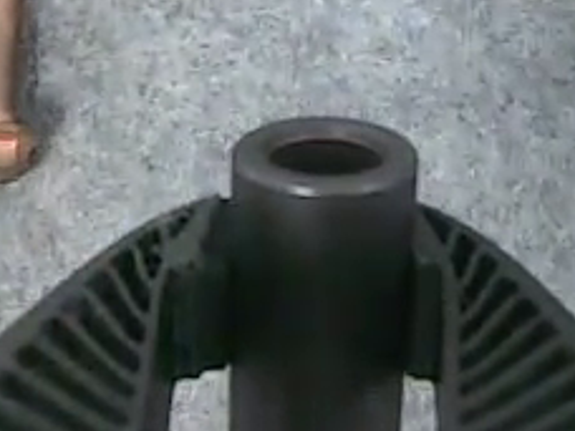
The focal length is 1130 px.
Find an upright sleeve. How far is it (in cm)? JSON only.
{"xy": [316, 313], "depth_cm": 10.9}
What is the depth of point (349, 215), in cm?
10.7
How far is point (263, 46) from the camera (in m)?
0.25
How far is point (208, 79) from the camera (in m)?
0.25
